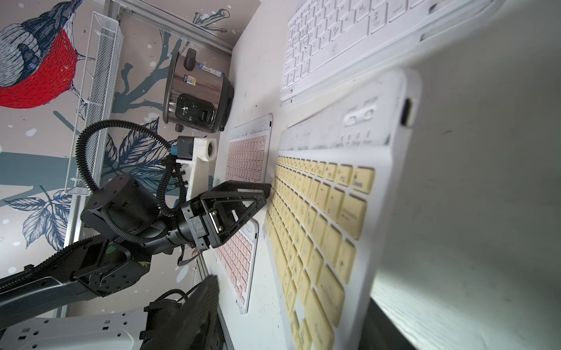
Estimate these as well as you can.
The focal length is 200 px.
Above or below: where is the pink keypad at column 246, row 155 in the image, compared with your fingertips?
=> In the image, the pink keypad at column 246, row 155 is above the fingertips.
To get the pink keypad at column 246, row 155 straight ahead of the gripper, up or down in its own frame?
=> Shift down.
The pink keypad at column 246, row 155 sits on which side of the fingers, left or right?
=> I'd say left.
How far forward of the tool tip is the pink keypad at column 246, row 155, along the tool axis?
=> 13.3in along the approach axis.
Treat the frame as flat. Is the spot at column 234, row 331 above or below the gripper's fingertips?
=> The spot at column 234, row 331 appears below the gripper's fingertips in the frame.
